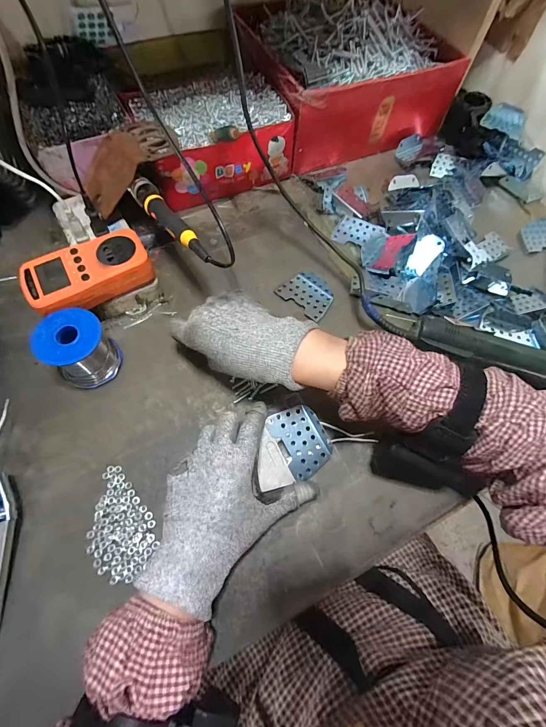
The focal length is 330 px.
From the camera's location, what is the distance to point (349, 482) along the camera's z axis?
1.101 feet

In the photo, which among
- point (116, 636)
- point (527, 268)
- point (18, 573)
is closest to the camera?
point (116, 636)

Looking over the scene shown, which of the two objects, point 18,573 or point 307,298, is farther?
point 307,298

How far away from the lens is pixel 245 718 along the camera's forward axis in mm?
378

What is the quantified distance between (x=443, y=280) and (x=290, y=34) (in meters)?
0.426

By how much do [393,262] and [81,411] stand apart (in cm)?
40.7

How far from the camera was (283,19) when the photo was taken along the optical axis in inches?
19.56

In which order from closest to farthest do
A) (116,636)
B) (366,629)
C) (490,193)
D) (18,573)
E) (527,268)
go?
1. (116,636)
2. (18,573)
3. (366,629)
4. (527,268)
5. (490,193)

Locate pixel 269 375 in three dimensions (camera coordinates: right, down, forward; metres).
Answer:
(-0.003, 0.010, 0.281)

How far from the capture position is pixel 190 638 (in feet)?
0.772

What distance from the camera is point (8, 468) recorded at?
32.2 centimetres

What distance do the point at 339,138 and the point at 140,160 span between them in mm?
302

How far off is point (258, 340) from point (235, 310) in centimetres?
4.6

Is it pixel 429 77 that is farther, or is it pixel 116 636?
pixel 429 77

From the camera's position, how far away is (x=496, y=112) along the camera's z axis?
1.700 ft

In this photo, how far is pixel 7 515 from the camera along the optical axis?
0.286 m

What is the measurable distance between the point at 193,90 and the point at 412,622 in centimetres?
75.2

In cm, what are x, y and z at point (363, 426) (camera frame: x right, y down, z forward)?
(10.0, 7.0, 36.2)

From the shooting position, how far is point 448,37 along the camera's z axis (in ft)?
1.686

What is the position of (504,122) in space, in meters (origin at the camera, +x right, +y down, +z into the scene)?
(0.361, -0.377, 0.512)

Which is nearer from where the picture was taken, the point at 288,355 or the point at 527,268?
the point at 288,355

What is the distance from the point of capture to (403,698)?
0.263m

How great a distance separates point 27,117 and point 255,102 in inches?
11.90
